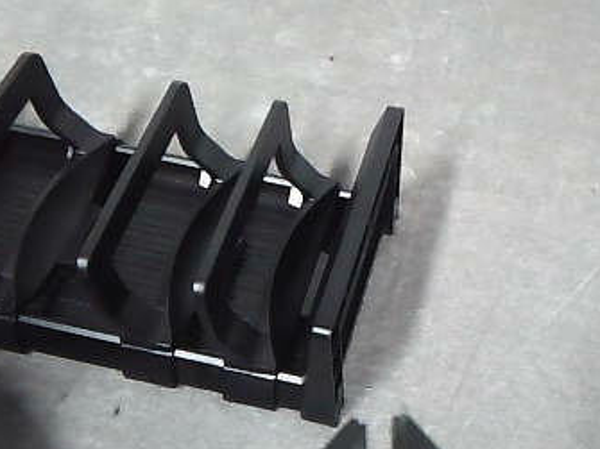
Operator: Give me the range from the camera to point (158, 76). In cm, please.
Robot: About 47.8 cm from the camera.
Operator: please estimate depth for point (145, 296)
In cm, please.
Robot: 35.6 cm from the camera.
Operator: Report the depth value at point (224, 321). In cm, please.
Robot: I'd say 31.9 cm.
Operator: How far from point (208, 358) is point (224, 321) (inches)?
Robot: The distance is about 1.2 in.
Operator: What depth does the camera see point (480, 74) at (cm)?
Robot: Roughly 46.9 cm.
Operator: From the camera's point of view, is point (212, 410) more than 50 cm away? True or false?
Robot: False.
